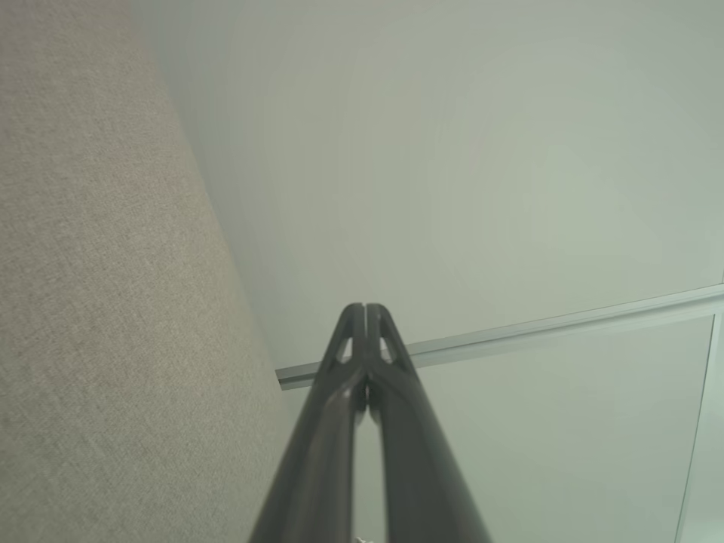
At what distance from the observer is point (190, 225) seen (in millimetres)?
319

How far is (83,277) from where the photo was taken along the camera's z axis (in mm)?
191

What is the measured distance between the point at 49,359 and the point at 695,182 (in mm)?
967

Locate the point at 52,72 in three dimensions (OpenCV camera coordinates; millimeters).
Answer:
(-173, -112, 208)

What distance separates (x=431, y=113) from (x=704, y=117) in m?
0.502

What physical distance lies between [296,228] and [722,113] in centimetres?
81.1

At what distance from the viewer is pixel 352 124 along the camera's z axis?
65.6cm

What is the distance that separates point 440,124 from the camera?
25.74 inches

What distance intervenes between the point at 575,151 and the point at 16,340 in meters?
0.782

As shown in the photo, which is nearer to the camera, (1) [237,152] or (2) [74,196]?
(2) [74,196]

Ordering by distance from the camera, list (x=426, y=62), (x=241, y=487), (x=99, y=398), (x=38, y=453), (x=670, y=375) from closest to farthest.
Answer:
1. (x=38, y=453)
2. (x=99, y=398)
3. (x=241, y=487)
4. (x=426, y=62)
5. (x=670, y=375)

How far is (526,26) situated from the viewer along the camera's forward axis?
1.974 ft

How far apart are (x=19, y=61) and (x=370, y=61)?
0.532m

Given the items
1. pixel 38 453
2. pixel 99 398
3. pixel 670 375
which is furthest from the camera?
pixel 670 375

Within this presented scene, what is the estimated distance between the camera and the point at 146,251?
247 millimetres

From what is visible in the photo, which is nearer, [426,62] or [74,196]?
[74,196]

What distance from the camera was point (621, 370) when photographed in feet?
2.723

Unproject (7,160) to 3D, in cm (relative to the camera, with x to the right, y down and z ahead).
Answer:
(-16.0, -5.0, 16.6)

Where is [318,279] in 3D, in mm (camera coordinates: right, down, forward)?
(-86, 17, 745)

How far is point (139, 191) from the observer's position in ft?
0.845

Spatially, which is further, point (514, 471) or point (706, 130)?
point (514, 471)

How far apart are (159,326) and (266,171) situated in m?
0.491

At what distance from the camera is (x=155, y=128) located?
0.997ft
